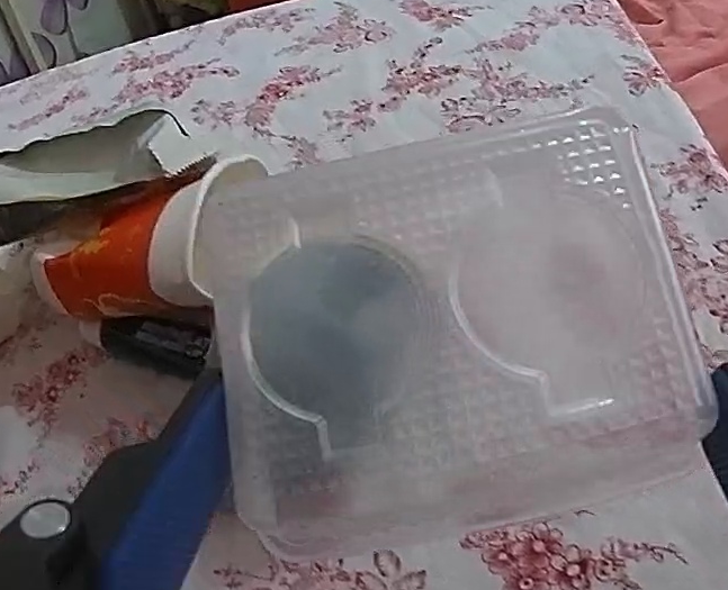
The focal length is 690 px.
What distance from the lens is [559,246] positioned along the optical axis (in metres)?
0.110

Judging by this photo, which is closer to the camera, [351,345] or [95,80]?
[351,345]

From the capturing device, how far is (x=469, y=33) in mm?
358

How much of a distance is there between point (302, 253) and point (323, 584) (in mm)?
101

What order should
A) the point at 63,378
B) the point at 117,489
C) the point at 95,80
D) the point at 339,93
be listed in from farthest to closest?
the point at 95,80 → the point at 339,93 → the point at 63,378 → the point at 117,489

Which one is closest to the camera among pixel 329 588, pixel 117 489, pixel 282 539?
pixel 117 489

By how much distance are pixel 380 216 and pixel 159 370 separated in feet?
0.502

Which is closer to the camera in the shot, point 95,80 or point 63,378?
point 63,378

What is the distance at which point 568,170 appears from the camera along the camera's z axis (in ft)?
0.370

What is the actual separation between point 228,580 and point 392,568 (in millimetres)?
47

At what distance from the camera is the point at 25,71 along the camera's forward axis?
1.698 meters

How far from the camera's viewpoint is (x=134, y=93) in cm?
41.4

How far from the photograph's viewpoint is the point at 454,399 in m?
0.108

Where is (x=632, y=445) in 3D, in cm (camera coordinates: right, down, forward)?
(4.0, 2.4, 9.9)

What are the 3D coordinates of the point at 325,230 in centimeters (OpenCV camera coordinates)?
(-0.7, -1.1, 12.0)

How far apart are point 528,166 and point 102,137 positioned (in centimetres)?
19.7

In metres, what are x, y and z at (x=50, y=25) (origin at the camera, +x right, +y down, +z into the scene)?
(-0.951, -0.746, 1.776)

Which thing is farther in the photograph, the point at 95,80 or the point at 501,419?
the point at 95,80

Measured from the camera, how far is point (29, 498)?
21.7cm

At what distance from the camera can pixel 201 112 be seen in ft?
1.214

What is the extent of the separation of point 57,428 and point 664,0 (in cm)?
92.5

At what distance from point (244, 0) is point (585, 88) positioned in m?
1.869

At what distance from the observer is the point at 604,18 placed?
33.5 cm
